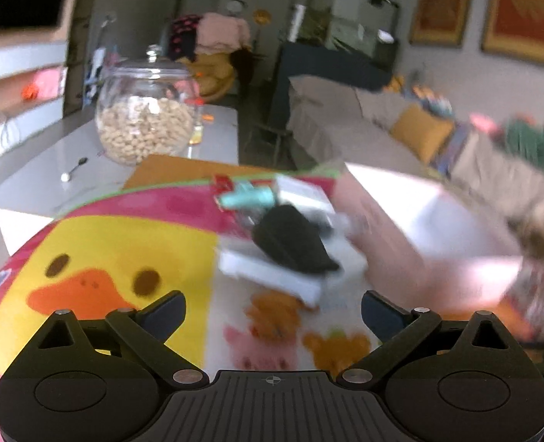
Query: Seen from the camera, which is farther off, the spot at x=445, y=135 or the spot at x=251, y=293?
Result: The spot at x=445, y=135
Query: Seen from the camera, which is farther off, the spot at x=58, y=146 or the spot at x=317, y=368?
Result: The spot at x=58, y=146
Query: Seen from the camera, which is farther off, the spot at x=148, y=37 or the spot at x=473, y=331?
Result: The spot at x=148, y=37
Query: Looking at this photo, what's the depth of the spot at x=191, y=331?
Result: 7.4 inches
